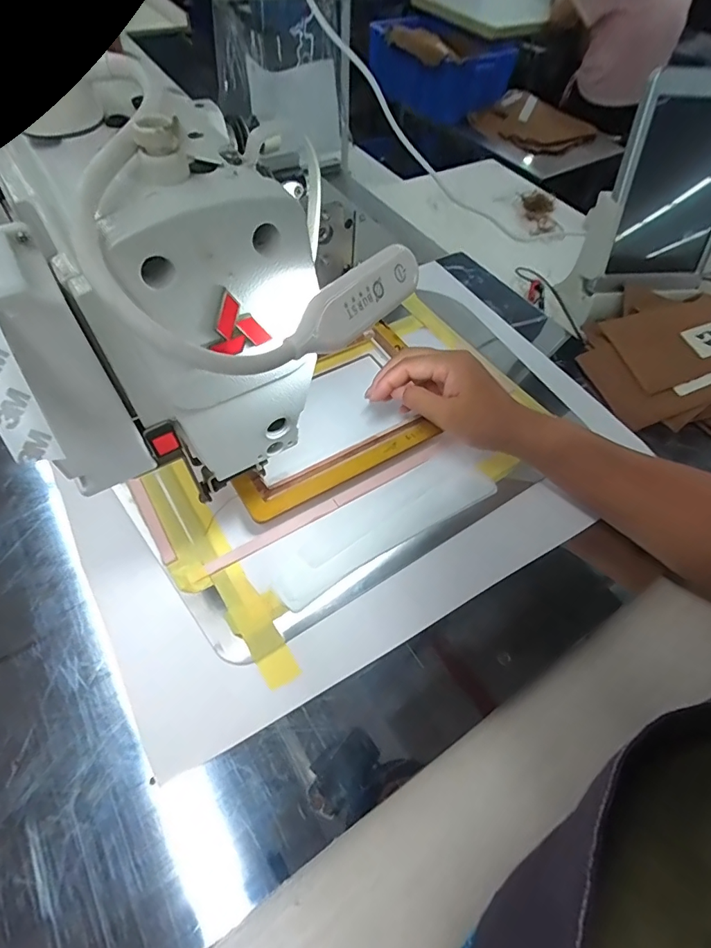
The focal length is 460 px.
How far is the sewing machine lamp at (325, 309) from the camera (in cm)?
21.7
